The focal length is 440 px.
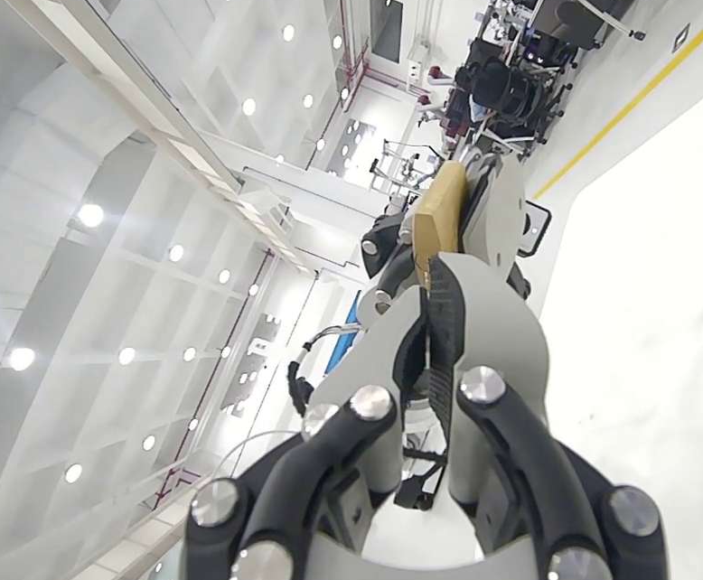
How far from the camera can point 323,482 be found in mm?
86

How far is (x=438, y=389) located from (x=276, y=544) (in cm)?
7.4

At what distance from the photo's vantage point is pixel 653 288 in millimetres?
397

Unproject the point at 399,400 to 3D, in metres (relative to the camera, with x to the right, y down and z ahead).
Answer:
(0.012, 0.026, 0.103)

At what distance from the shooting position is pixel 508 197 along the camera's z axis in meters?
0.20

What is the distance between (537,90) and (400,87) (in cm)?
320.4

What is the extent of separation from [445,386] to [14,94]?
4.95 m

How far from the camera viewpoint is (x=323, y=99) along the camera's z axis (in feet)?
24.52

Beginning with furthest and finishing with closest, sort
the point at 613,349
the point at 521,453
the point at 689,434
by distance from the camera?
1. the point at 613,349
2. the point at 689,434
3. the point at 521,453

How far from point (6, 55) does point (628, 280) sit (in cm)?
489.3

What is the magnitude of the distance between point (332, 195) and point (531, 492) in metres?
5.48

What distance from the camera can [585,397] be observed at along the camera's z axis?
458 mm

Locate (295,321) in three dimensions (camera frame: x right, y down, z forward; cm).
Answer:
(-95.1, 49.9, 764.0)

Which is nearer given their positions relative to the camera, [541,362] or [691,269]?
[541,362]

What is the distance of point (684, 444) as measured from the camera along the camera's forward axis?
297 millimetres

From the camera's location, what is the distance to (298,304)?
25.214 feet

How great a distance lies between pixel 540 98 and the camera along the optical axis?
15.940 feet

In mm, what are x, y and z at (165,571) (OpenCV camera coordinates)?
(-2727, 4116, 6512)

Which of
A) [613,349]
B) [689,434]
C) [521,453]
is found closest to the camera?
[521,453]

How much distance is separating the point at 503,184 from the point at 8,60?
4916mm

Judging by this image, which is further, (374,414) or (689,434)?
(689,434)

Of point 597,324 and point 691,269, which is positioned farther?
point 597,324

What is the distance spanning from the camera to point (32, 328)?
443.8cm
